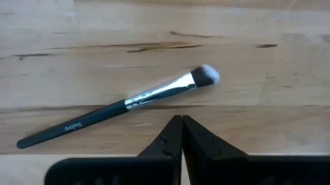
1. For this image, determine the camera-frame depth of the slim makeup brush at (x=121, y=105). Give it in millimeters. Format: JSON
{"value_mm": 97}
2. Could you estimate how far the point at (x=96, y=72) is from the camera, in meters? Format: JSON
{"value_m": 0.088}
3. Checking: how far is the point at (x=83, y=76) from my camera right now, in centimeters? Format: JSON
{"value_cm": 8.9}
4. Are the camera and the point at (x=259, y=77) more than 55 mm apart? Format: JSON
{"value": true}
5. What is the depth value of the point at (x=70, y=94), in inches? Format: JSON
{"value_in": 3.7}
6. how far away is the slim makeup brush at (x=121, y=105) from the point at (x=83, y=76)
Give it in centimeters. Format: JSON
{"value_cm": 2.5}
